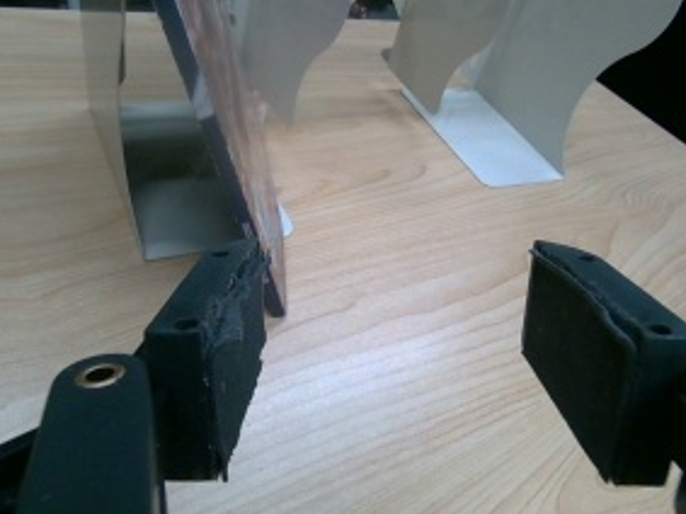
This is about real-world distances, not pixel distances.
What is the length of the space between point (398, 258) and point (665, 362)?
238 mm

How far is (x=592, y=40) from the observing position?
0.381 metres

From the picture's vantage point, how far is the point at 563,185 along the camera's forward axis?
16.28 inches

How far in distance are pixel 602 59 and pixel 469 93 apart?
0.127 metres

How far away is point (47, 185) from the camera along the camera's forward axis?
0.271 m

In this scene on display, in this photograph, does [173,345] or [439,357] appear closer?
[173,345]

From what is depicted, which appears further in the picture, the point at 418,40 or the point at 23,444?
the point at 418,40

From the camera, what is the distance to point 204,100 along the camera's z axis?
160 millimetres

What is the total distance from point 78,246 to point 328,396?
0.455 feet

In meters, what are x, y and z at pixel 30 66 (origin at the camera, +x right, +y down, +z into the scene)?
(-0.205, -0.125, 0.338)

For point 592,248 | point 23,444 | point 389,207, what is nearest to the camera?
point 23,444

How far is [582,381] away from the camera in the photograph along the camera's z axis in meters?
0.080

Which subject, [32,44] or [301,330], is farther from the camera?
[32,44]

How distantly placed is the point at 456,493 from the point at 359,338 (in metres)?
0.081

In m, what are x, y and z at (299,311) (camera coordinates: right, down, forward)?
(-0.022, 0.027, 0.259)

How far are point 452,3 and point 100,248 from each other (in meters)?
0.277

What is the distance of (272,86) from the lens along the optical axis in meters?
0.337

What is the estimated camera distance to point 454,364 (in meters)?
0.262

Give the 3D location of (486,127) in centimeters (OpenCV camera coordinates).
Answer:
(12.1, -11.0, 44.3)

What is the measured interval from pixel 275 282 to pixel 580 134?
38.3 cm

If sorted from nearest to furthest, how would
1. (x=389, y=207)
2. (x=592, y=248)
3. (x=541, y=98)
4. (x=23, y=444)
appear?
(x=23, y=444) < (x=389, y=207) < (x=592, y=248) < (x=541, y=98)

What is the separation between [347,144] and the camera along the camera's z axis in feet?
1.225

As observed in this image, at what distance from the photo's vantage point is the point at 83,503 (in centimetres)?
4.8
